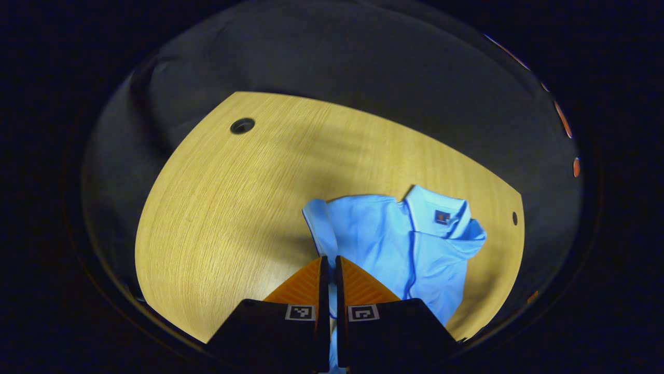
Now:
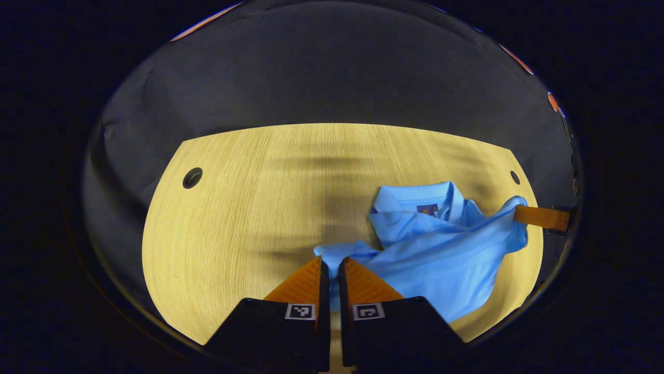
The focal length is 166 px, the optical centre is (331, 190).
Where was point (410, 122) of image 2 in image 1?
[449, 141]
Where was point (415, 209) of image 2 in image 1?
[433, 212]
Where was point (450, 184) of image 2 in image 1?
[465, 202]
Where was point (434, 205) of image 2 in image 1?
[448, 214]
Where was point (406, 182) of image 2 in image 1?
[433, 187]
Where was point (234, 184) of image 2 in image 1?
[288, 142]
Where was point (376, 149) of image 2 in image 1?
[416, 153]
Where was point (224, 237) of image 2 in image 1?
[265, 186]
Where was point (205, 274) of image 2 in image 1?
[228, 217]
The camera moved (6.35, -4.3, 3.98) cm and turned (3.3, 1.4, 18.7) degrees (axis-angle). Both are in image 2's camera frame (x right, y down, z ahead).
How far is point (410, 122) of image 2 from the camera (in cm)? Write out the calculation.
Match in image 1: (449, 141)
Lens distortion: too large to triangulate
Depth by eye ≈ 33.1 cm
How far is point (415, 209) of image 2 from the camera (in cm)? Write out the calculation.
Match in image 1: (433, 212)
Lens distortion: too large to triangulate
Depth by eye ≈ 23.3 cm
